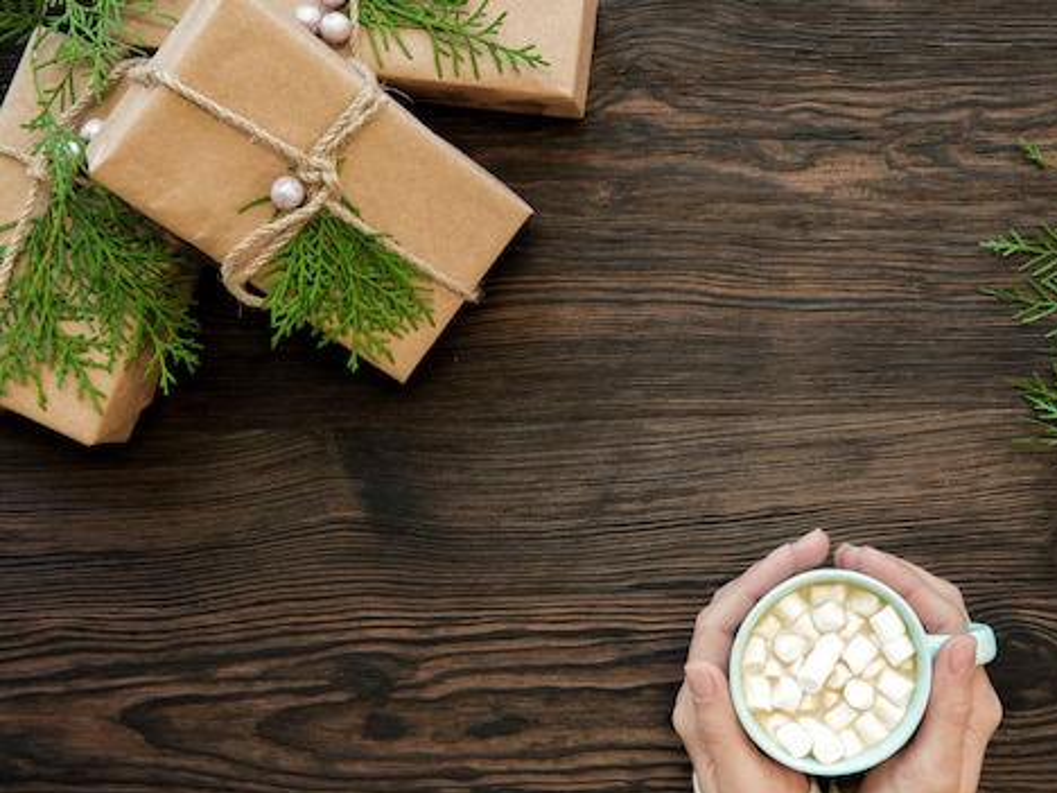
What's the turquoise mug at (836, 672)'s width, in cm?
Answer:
Best guess: 8.8cm.
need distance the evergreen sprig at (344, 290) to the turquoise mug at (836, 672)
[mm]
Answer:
Straight line: 288mm.
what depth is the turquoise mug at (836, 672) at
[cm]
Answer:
About 75.4cm from the camera.
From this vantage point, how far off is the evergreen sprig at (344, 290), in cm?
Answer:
I'd estimate 81.5cm.
